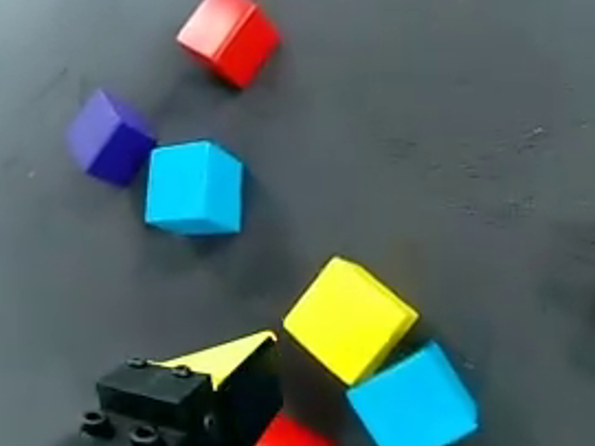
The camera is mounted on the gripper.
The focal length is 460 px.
(1) What is the depth value of the small blue cube at x=413, y=405? A rough figure will do.
Solution: About 134 mm from the camera.
(2) Could you estimate how far the spot at x=332, y=117 is from the camera? A rough figure will do.
Solution: Looks like 194 mm.
(3) Is the yellow cube at x=352, y=319 more than 200 mm from where the picture was taken?
Solution: no
(4) Quick sanity check: the spot at x=172, y=56 more than 460 mm out from the camera?
Solution: no
(5) depth check: the spot at x=214, y=229 vs the spot at x=385, y=288, which is farther
Solution: Probably the spot at x=214, y=229.
(6) What's the straight distance from the small blue cube at x=413, y=405 over to the yellow cube at x=352, y=319? A rough figure will do.
Solution: Estimated: 34 mm.
(7) Estimate the true distance between the spot at x=385, y=288 and the spot at x=200, y=389. A rough figure will do.
Solution: About 100 mm.
